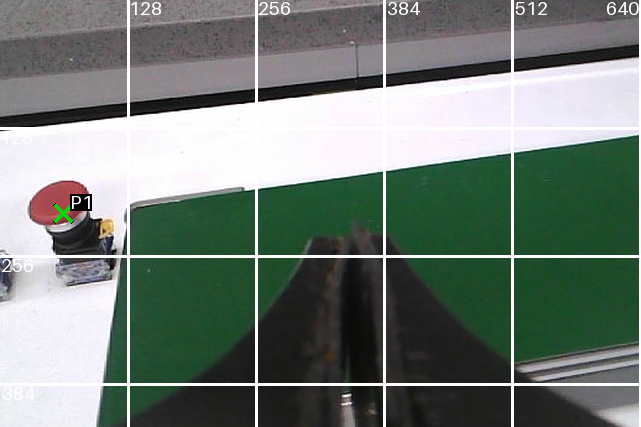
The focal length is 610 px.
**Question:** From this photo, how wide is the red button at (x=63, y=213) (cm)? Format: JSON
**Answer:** {"estimate_cm": 3.7}

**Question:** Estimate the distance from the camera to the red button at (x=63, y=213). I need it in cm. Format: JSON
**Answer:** {"estimate_cm": 39.9}

